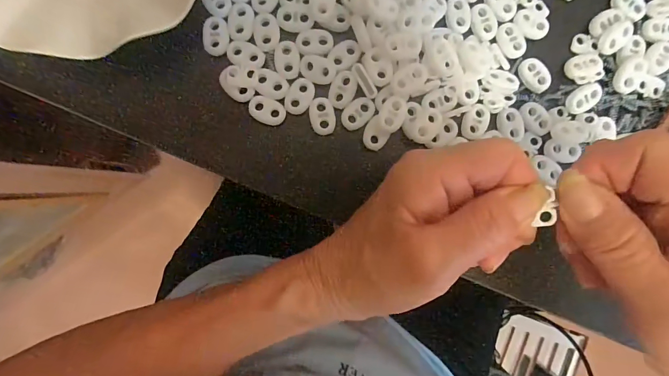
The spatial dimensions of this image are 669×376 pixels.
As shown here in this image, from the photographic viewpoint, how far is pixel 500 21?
0.23m

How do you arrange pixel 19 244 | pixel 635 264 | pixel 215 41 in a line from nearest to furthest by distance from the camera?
pixel 635 264 → pixel 215 41 → pixel 19 244

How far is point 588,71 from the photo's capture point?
9.11 inches

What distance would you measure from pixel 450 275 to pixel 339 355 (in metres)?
0.16

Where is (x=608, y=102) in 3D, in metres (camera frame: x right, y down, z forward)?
(0.176, -0.055, 0.237)

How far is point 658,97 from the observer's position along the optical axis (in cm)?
23.7

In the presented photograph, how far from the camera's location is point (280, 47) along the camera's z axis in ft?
0.73

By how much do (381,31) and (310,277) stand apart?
0.15m

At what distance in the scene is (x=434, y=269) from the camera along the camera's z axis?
0.480 feet

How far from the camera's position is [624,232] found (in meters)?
0.14

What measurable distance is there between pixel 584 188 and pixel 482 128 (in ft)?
0.28

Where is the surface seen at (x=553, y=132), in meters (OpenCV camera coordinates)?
(0.136, -0.034, 0.228)

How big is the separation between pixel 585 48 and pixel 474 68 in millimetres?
82

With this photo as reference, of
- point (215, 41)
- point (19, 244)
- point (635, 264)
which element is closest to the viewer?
point (635, 264)

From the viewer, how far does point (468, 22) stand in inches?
9.02

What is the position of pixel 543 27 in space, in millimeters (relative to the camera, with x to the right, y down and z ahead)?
(132, -101, 232)

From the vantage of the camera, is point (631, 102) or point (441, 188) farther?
point (631, 102)

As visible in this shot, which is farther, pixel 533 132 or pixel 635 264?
pixel 533 132

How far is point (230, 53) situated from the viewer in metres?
0.22

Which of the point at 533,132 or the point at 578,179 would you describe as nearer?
the point at 578,179

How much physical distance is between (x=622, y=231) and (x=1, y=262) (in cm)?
104.9

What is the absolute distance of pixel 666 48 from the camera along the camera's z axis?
234 mm

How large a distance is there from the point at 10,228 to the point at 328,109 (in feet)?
2.77
